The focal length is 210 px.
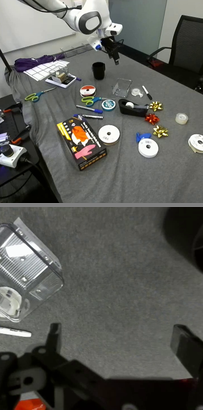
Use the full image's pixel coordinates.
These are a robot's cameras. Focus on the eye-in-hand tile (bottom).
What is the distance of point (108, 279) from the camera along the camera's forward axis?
34.1cm

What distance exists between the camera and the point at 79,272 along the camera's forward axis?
328 mm

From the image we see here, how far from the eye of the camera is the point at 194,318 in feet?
1.329

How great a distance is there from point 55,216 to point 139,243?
0.419 feet

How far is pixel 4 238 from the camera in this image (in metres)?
0.287

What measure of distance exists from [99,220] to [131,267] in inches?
3.46

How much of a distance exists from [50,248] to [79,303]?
0.352 ft

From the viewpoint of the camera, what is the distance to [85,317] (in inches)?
14.96

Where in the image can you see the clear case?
(10, 270)

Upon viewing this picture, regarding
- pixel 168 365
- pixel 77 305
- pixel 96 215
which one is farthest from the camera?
pixel 168 365

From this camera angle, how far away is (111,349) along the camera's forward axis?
0.433 m

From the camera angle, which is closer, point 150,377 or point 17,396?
point 17,396

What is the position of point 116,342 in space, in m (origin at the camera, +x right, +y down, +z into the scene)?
(0.030, 0.069, 0.423)

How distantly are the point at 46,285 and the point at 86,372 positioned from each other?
0.878 ft

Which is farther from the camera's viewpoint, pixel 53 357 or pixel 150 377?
pixel 150 377

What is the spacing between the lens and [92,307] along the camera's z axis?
36.9 centimetres

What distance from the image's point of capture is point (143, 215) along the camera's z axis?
0.957 ft

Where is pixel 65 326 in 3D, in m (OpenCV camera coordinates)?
(-0.069, 0.035, 0.388)
